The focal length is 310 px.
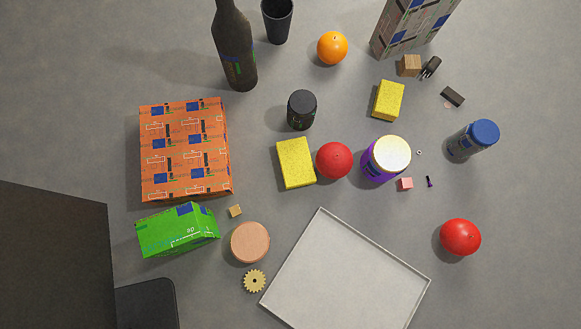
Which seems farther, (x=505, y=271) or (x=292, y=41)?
(x=292, y=41)

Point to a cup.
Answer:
[277,25]

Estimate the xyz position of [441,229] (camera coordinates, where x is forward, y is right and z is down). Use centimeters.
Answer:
(65.9, 32.4, 13.9)

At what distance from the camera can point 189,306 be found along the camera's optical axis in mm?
638

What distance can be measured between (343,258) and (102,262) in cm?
46.7

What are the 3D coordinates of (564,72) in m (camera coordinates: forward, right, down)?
(0.800, 0.713, -0.238)

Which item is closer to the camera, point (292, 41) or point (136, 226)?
point (136, 226)

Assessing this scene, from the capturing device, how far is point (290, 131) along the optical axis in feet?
2.427

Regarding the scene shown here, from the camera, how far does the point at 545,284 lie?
0.669 m

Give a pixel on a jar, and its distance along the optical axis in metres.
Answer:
(473,138), 0.641 metres

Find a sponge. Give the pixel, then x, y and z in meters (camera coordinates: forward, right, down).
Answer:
[387,101], at (0.724, 0.228, -0.149)

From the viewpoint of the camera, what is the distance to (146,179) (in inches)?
25.24

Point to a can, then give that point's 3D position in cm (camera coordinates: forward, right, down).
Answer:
[249, 242], at (64.0, -8.5, 16.2)

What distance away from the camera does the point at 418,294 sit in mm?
654

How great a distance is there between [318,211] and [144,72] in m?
0.550

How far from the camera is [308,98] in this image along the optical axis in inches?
25.90

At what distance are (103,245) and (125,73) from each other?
43.0 centimetres

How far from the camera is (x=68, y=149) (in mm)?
713

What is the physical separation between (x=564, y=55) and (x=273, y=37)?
770 millimetres

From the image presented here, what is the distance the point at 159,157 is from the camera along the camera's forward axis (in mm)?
653

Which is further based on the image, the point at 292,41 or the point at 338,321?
the point at 292,41
